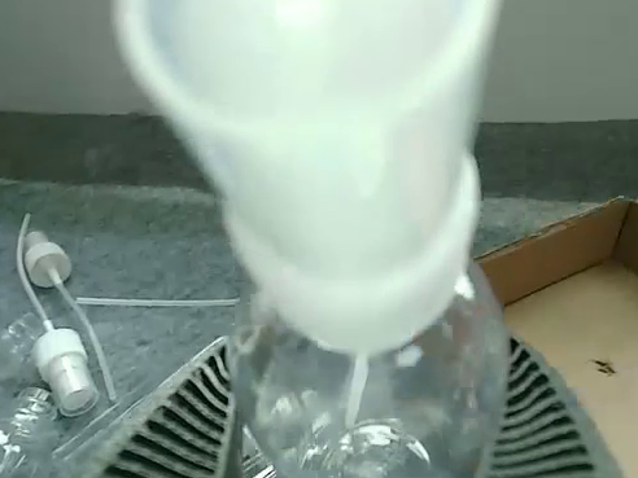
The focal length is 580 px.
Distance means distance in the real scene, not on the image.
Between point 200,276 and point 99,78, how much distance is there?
0.815 feet

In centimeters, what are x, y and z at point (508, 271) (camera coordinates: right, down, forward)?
(9.9, 1.7, 29.9)

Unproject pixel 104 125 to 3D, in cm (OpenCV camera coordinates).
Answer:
(-18.4, -9.8, 51.4)

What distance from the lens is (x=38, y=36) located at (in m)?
0.496

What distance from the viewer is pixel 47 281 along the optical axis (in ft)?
1.173

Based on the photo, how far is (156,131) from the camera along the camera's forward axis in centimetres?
49.8

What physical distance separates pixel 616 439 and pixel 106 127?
1.453 ft

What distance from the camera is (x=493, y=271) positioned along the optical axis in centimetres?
29.4

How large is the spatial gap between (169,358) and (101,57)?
30.0 centimetres

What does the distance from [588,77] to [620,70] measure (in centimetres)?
2.2

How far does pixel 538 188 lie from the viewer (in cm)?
39.1

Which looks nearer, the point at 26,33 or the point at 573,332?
the point at 573,332

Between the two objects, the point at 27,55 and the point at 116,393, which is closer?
the point at 116,393

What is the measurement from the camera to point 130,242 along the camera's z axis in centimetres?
38.9

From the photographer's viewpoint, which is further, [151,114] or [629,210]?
[151,114]

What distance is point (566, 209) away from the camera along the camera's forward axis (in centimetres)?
37.2

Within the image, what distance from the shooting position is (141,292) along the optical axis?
1.159 feet
